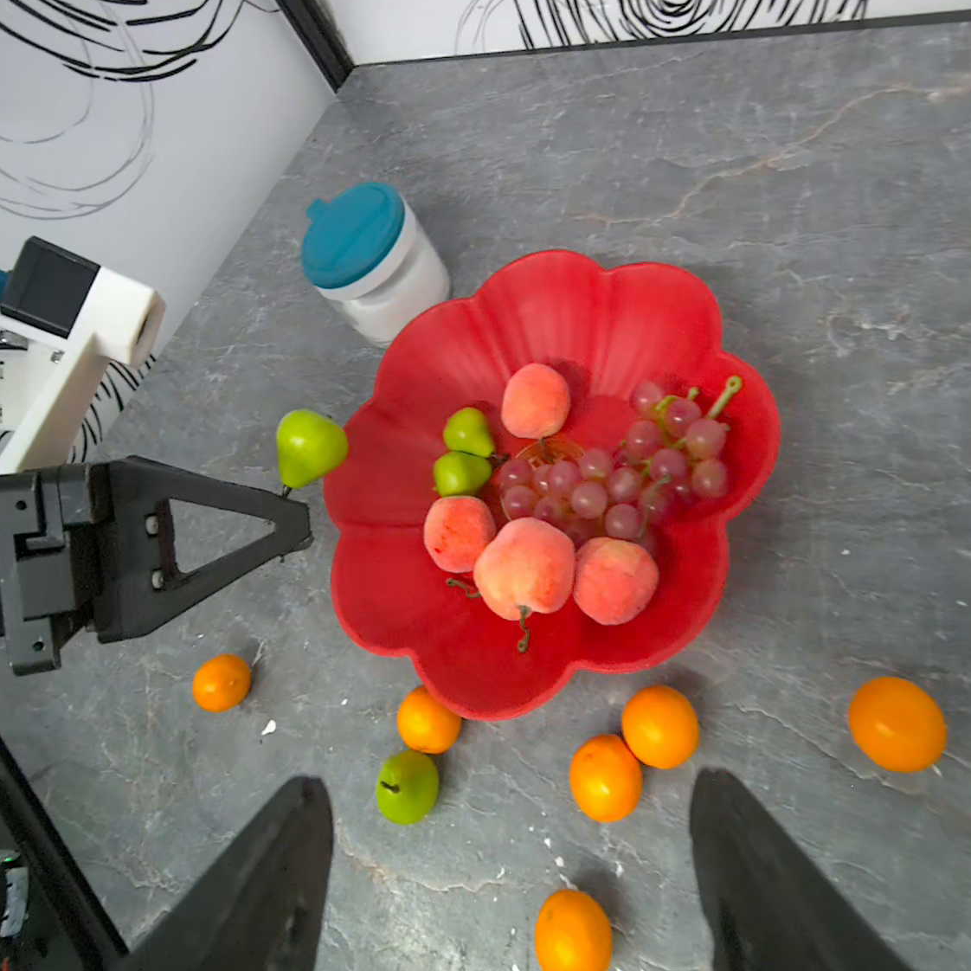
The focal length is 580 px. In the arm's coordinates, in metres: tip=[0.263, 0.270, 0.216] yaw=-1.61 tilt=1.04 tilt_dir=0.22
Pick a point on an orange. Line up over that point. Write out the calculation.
Orange: pixel (897, 723)
Where the gripper would land: (683, 812)
Error right in the image ≈ 0.088 m
Error up in the image ≈ 0.026 m
Image right, in the arm's axes = (cos(yaw), sin(yaw)) = (cos(-1.61), sin(-1.61)) = (-0.039, -0.999)
Image up, in the arm's axes = (-sin(yaw), cos(yaw)) = (0.999, -0.039)
Move = error right × image right + error up × image up = 0.088 × (-0.039, -0.999) + 0.026 × (0.999, -0.039) = (0.023, -0.089) m
Target = tip + move = (0.263, 0.270) + (0.023, -0.089) = (0.286, 0.181) m
Distance to move = √(0.023² + (-0.089)²) = 0.092 m
Already lined up (within 0.02 m)? 0.092 ≥ 0.02, so no
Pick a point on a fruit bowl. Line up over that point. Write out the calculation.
Fruit bowl: pixel (620, 327)
Where the gripper would land: (683, 812)
Error right in the image ≈ 0.005 m (measured parallel to the ground, though from here the point appears left of the landing spot)
Error up in the image ≈ 0.237 m
Image right, in the arm's axes = (cos(yaw), sin(yaw)) = (cos(-1.61), sin(-1.61)) = (-0.039, -0.999)
Image up, in the arm's axes = (-sin(yaw), cos(yaw)) = (0.999, -0.039)
Move = error right × image right + error up × image up = 0.005 × (-0.039, -0.999) + 0.237 × (0.999, -0.039) = (0.237, -0.014) m
Target = tip + move = (0.263, 0.270) + (0.237, -0.014) = (0.500, 0.256) m
Distance to move = √(0.237² + (-0.014)²) = 0.237 m
Already lined up (within 0.02 m)? 0.237 ≥ 0.02, so no
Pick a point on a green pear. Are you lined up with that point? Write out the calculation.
Green pear: pixel (309, 435)
Where the gripper would land: (683, 812)
Error right in the image ≈ -0.121 m
Error up in the image ≈ 0.137 m
Image right, in the arm's axes = (cos(yaw), sin(yaw)) = (cos(-1.61), sin(-1.61)) = (-0.039, -0.999)
Image up, in the arm's axes = (-sin(yaw), cos(yaw)) = (0.999, -0.039)
Move = error right × image right + error up × image up = -0.121 × (-0.039, -0.999) + 0.137 × (0.999, -0.039) = (0.142, 0.116) m
Target = tip + move = (0.263, 0.270) + (0.142, 0.116) = (0.405, 0.386) m
Distance to move = √(0.142² + 0.116²) = 0.183 m
Lined up (within 0.02 m)? 0.183 ≥ 0.02, so no
